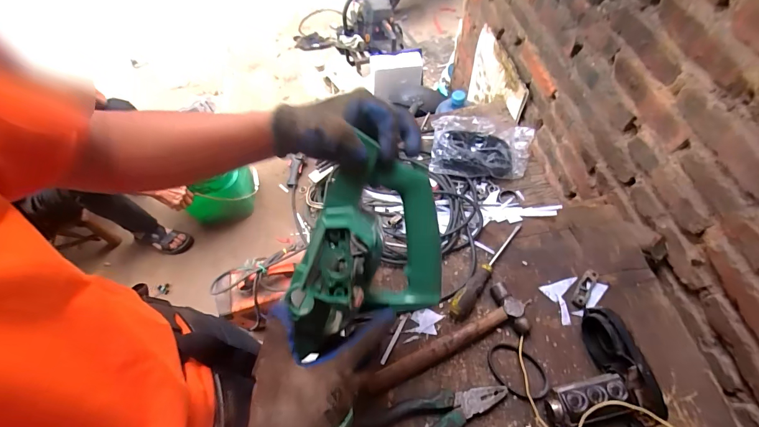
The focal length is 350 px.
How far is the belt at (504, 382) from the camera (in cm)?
46.2
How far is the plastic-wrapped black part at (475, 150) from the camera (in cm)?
65.0
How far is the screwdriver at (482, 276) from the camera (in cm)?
53.5
